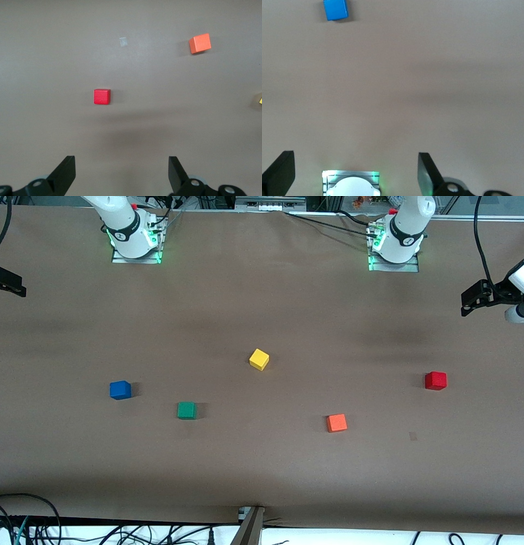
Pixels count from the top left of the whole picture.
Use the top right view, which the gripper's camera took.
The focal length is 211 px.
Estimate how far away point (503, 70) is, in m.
0.607
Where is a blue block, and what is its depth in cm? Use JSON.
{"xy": [335, 8], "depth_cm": 49.8}
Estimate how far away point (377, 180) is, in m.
0.722
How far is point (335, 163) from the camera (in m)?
0.695
